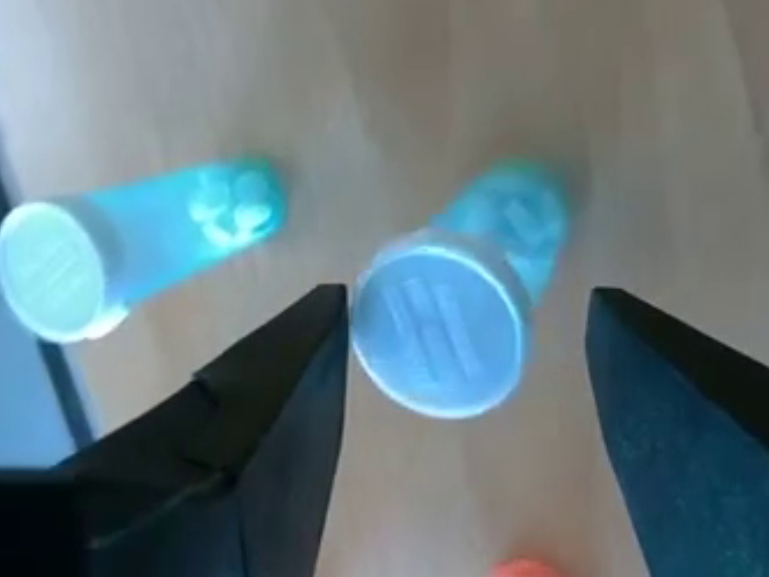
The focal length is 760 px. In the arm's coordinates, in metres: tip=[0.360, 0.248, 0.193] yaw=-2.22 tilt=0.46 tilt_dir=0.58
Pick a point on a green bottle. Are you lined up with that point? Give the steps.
Green bottle: pixel (447, 319)
Spot straight below the gripper: (483, 323)
Gap right in the picture ~ -0.001 m
Gap up in the picture ~ 0.006 m
Picture right, in the arm's axes = (cos(yaw), sin(yaw)) = (cos(-2.22), sin(-2.22)) = (-0.605, -0.797)
Picture up, in the arm's axes = (-sin(yaw), cos(yaw)) = (0.797, -0.605)
Move = gap right * picture right + gap up * picture up = -0.001 * (-0.605, -0.797) + 0.006 * (0.797, -0.605) = (0.005, -0.003) m
New position = tip + move = (0.360, 0.248) + (0.005, -0.003) = (0.365, 0.245) m
Distance to move = sqrt(0.005**2 + (-0.003)**2) = 0.006 m
Lined up (within 0.02 m)? 0.006 < 0.02, so yes
